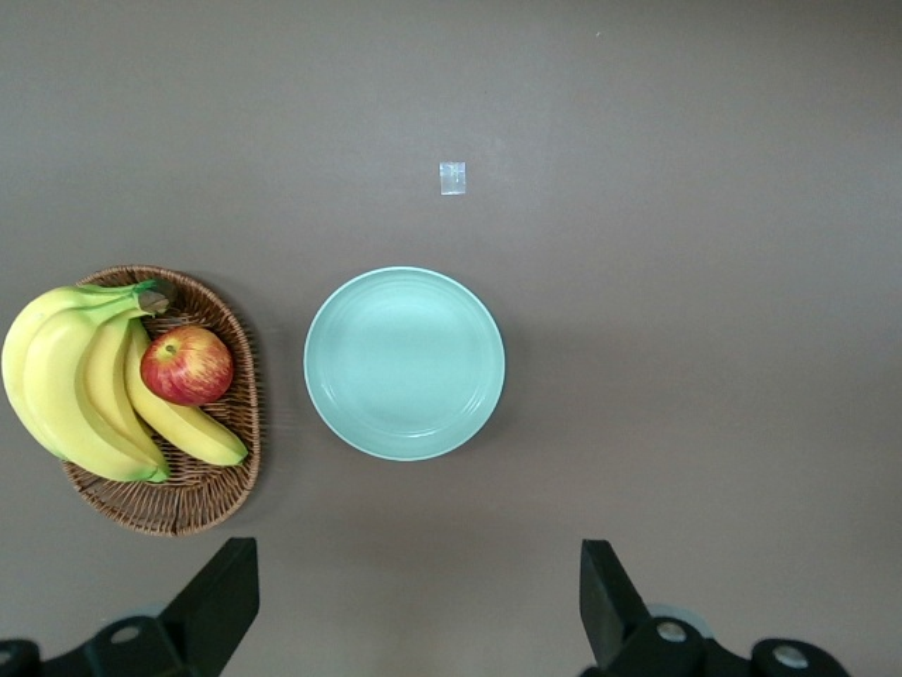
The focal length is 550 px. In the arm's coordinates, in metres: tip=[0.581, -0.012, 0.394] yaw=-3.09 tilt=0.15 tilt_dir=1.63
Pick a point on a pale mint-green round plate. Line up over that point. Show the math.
Pale mint-green round plate: at (405, 349)
Going straight down, the gripper lands at: (443, 313)
Gap right in the picture ≈ -0.041 m
Gap up in the picture ≈ -0.035 m
Picture right, in the arm's axes = (cos(yaw), sin(yaw)) = (cos(-3.09), sin(-3.09)) = (-0.999, -0.052)
Picture up, in the arm's axes = (-sin(yaw), cos(yaw)) = (0.052, -0.999)
Move = gap right × picture right + gap up × picture up = -0.041 × (-0.999, -0.052) + (-0.035) × (0.052, -0.999) = (0.039, 0.037) m
New position = tip + move = (0.581, -0.012) + (0.039, 0.037) = (0.620, 0.025) m
Length of the move = √(0.039² + 0.037²) = 0.054 m
Already lined up (within 0.02 m)? 0.054 ≥ 0.02, so no
